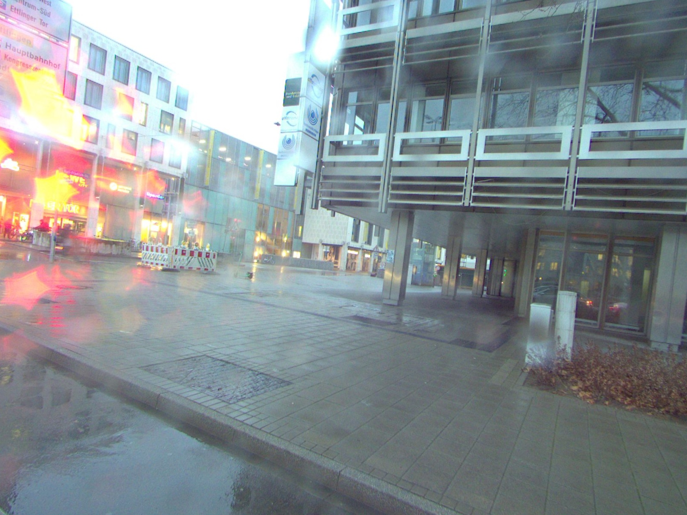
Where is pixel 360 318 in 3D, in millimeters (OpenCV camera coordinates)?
(412, 1454, 10434)

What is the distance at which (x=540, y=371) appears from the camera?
677cm

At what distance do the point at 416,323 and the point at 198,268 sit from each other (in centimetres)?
1275

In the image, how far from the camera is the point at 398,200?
502 inches

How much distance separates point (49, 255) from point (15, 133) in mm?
28328

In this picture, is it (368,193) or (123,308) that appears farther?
(368,193)

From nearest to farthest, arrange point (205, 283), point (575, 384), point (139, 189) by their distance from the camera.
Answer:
point (575, 384) → point (205, 283) → point (139, 189)

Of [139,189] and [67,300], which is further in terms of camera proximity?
[139,189]

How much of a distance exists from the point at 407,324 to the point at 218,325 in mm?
4829

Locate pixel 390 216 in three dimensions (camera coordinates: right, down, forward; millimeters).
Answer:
(1799, -1497, 16085)

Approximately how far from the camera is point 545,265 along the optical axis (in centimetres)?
2019

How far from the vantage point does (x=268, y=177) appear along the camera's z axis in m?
71.2

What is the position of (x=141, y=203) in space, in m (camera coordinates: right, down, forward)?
(-23.36, -6.03, 49.04)

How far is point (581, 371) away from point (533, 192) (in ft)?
21.8

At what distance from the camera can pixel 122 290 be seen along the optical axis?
35.8 ft

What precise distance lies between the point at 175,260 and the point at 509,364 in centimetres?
1605

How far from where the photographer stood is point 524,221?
13413 millimetres

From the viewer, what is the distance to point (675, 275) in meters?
10.6

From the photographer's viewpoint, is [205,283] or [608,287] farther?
[205,283]

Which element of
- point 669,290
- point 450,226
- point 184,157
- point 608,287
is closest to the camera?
point 669,290

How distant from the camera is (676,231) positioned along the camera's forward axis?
35.1ft

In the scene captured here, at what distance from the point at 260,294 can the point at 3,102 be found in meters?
7.69

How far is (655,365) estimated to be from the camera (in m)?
6.81
